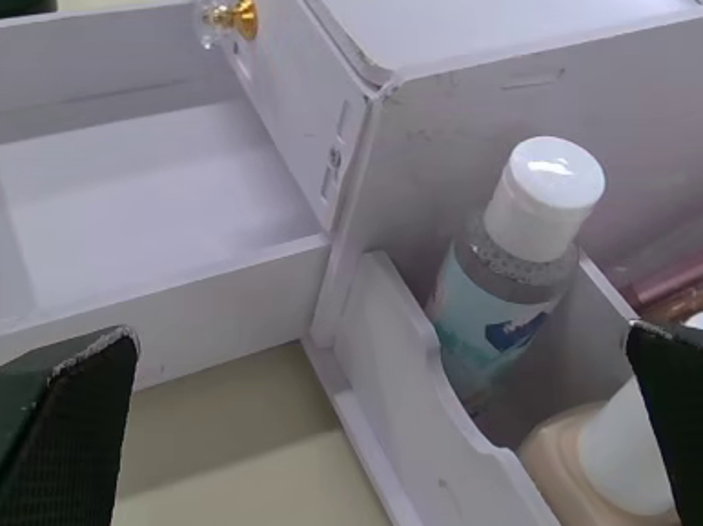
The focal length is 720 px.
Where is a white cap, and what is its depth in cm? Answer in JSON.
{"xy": [550, 186], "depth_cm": 16.2}
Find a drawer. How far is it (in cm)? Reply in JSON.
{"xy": [90, 179], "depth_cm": 27.6}
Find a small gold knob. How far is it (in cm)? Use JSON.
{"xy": [239, 15], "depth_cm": 22.4}
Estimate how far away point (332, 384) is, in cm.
24.3
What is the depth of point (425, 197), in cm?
20.0
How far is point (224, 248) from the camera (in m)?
0.264
